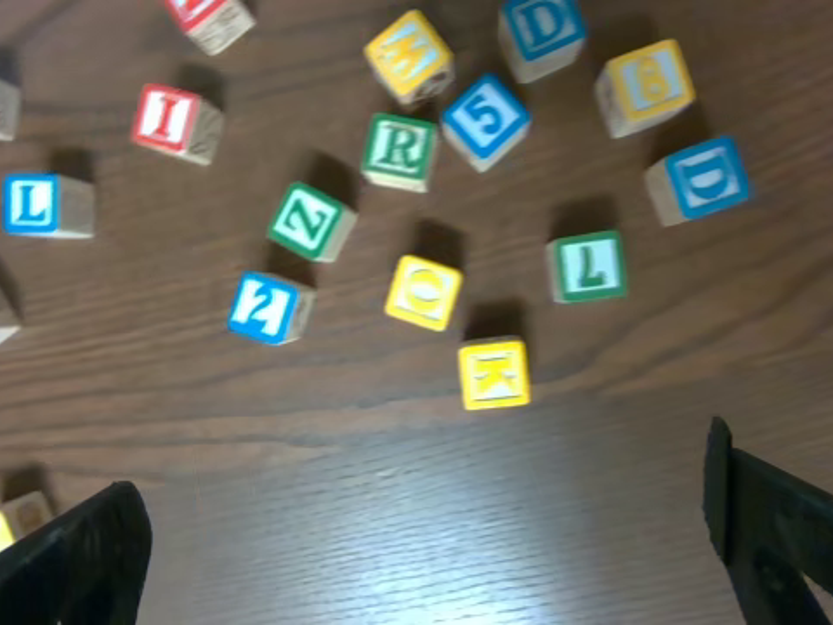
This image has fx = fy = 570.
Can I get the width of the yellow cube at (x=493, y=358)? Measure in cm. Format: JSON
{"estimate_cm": 3.1}

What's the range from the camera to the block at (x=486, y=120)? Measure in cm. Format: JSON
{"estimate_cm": 26.3}

